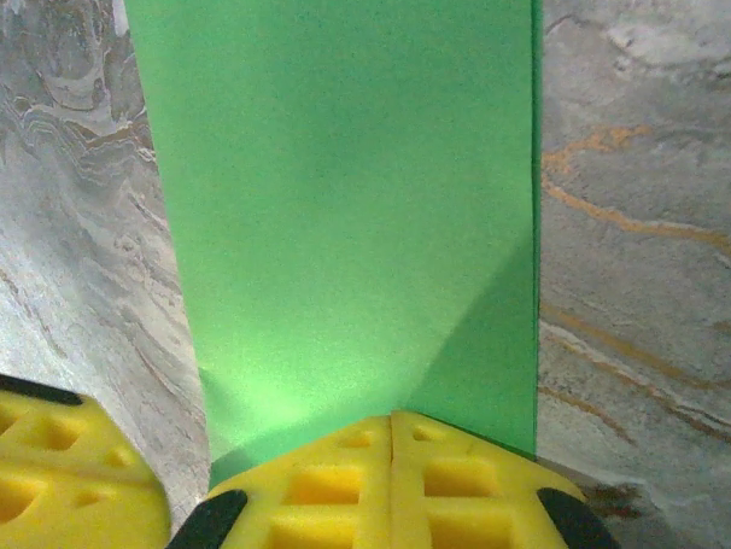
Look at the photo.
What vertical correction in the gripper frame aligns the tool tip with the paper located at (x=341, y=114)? up: 2.3 in
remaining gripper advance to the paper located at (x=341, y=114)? about 0.7 in
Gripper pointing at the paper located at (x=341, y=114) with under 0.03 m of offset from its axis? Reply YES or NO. NO
